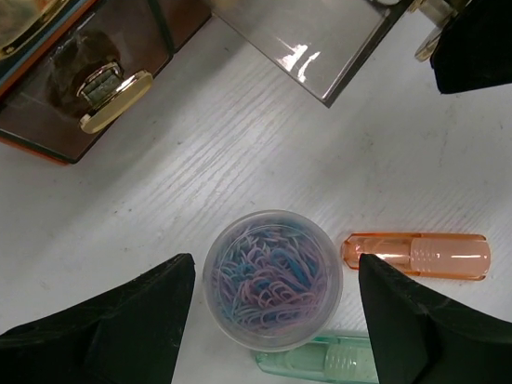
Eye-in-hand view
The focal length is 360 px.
To move the green tube farther from the middle of the picture, which way would it have to go, right or left?
a. right b. left

a

After exchanging the two side halves of this picture, would the left half contain the green tube?
a. yes b. no

a

